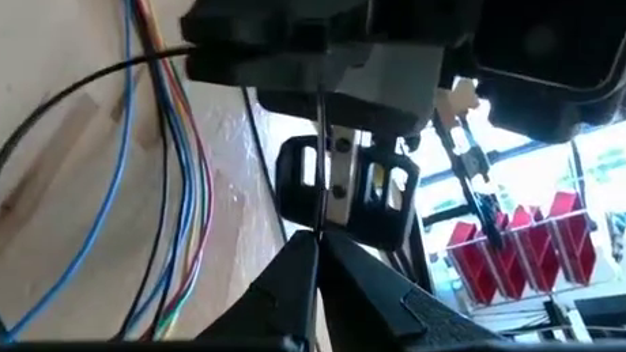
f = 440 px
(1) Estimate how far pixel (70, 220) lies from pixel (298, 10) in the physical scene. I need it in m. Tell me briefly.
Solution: approx 0.123 m
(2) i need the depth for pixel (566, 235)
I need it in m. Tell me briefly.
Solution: 3.558 m.
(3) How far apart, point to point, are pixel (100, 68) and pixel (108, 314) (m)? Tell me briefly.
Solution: Around 0.110 m, point to point.
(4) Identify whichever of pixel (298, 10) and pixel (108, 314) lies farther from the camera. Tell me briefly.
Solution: It's pixel (108, 314).
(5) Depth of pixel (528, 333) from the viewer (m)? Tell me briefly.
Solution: Its depth is about 3.186 m.
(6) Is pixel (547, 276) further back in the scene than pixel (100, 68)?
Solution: yep
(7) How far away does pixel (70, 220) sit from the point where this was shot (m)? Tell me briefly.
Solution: 0.154 m or so.
